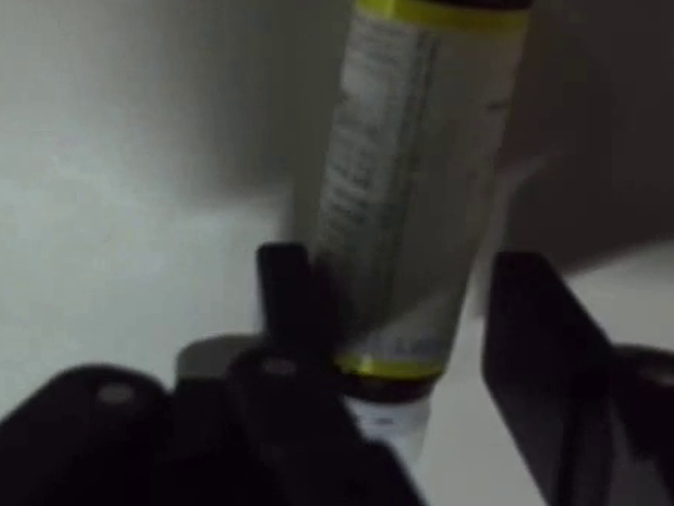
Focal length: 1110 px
What's the depth to the spot at pixel 576,497? (Unit: metres)
0.142m.
What is the range offset of the spot at pixel 229,158 behind the spot at pixel 143,430? (Unit: metres)
0.064m.
Is the spot at pixel 290,221 nearer than 0.4m to the camera or not?
Yes.
